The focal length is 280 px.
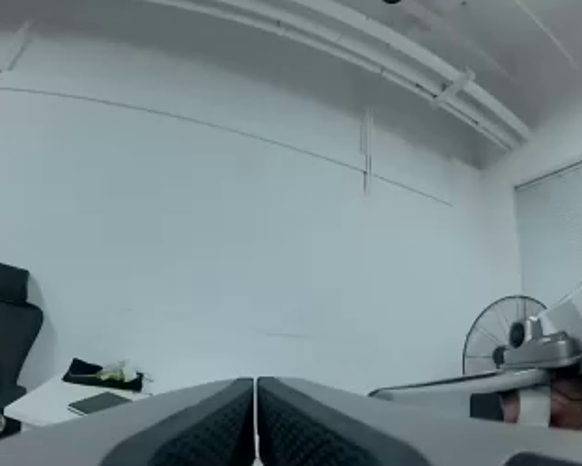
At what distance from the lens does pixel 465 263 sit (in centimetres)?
207.5

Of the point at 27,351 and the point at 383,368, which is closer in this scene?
the point at 27,351

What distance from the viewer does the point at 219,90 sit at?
5.346 feet

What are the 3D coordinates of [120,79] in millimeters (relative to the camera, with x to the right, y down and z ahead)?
(-1005, -955, 1403)

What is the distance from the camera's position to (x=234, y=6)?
1354 millimetres

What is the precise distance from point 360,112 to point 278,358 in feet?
5.85

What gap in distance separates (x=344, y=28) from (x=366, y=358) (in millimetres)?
1973

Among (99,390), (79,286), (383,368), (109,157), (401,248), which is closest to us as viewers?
(99,390)

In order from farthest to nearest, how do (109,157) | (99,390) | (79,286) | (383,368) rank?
(383,368) → (109,157) → (79,286) → (99,390)

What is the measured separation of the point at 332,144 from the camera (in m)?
1.84

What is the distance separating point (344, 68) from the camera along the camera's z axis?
83.04 inches

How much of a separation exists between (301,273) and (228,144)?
2.761ft

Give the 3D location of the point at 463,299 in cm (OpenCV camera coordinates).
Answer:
(131.9, 48.8, 198.2)

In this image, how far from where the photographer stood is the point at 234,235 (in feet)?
4.73

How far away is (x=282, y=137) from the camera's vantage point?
170.9 centimetres

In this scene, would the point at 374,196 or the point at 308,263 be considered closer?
the point at 308,263

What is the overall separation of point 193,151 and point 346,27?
1.19 meters

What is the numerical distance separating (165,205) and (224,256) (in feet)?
1.32

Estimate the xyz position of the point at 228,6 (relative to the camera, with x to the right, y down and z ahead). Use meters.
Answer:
(-0.324, -1.328, 1.366)

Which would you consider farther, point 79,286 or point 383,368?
point 383,368

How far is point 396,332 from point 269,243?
980 millimetres

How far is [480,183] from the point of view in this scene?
2423mm

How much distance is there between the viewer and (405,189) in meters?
2.00
